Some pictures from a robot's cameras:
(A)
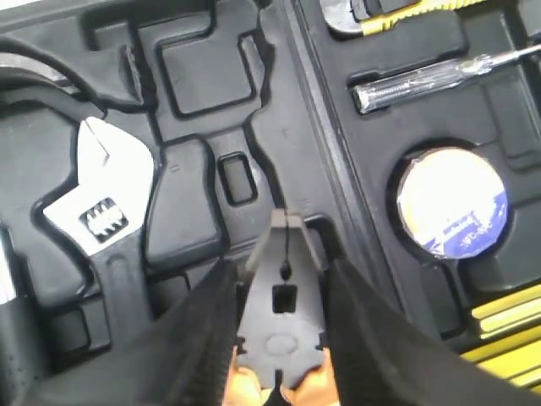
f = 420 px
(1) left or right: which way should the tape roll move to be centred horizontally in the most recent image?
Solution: left
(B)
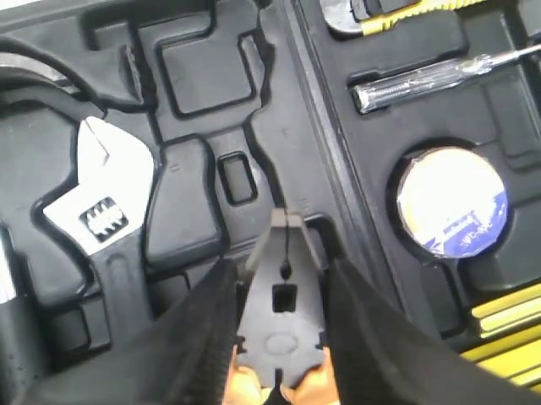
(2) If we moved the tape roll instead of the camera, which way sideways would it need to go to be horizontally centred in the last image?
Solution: left
